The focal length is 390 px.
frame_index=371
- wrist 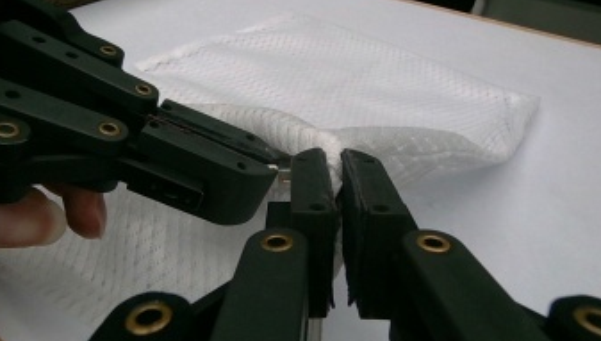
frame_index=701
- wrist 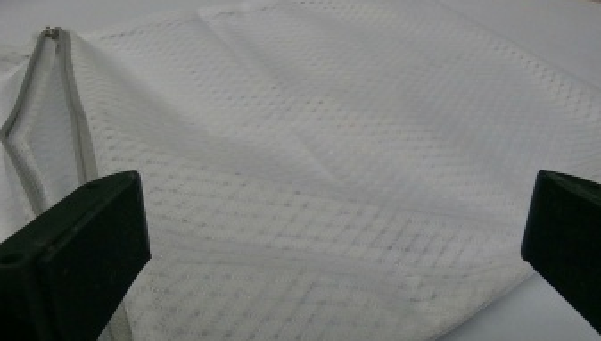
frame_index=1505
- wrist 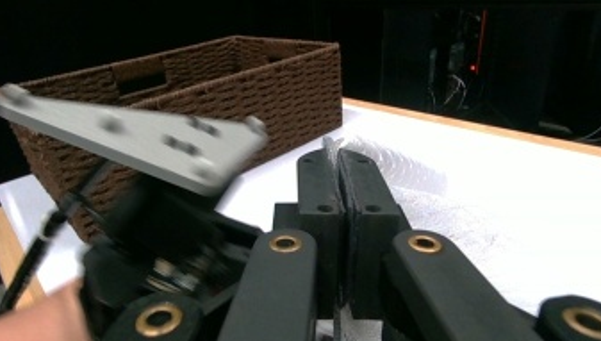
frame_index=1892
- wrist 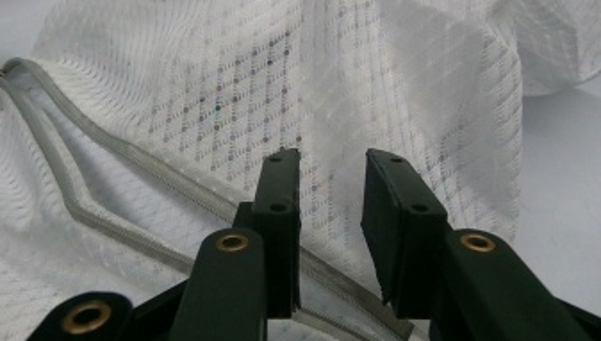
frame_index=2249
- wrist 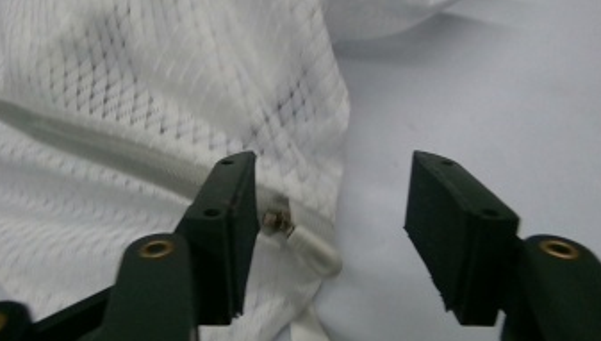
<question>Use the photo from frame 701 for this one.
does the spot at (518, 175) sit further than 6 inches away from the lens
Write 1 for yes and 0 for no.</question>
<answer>1</answer>
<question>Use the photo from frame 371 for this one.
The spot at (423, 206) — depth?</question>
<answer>9 inches</answer>
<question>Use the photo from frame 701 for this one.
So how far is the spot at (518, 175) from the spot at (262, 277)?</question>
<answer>5 inches</answer>
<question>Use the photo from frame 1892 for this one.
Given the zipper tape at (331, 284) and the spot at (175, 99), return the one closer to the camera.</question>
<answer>The zipper tape at (331, 284)</answer>
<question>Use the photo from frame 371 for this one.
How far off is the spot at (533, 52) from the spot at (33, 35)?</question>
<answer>17 inches</answer>
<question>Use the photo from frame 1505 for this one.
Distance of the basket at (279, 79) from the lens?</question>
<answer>19 inches</answer>
